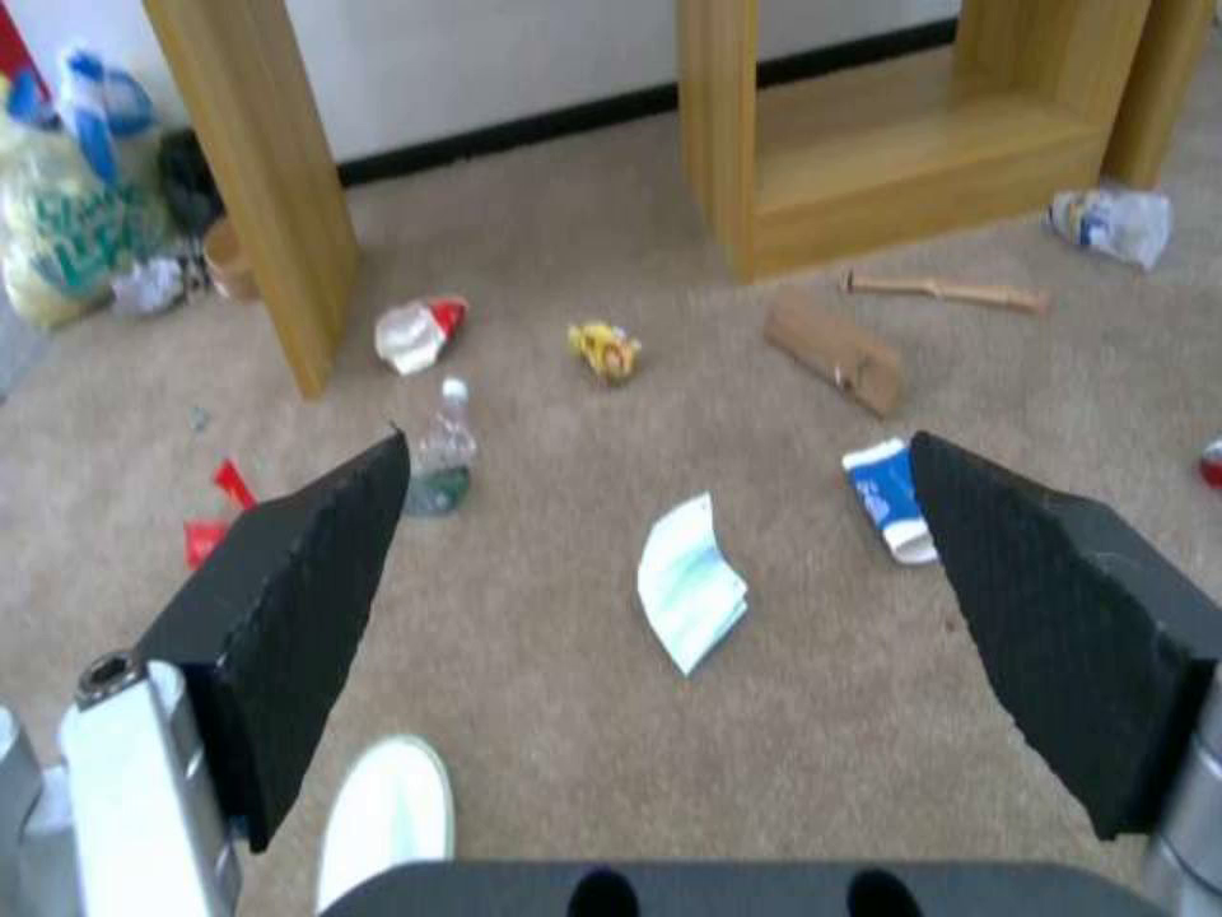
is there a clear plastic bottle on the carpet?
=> Yes, there is
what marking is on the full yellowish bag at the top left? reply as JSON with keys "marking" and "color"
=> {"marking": "large printed lettering", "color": "green"}
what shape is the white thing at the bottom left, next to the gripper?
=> Rounded, like an elongated oval
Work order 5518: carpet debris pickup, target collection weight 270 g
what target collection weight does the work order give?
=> 270 g
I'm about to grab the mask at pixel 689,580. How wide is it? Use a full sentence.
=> The mask at pixel 689,580 is roughly 0.094 meters across.
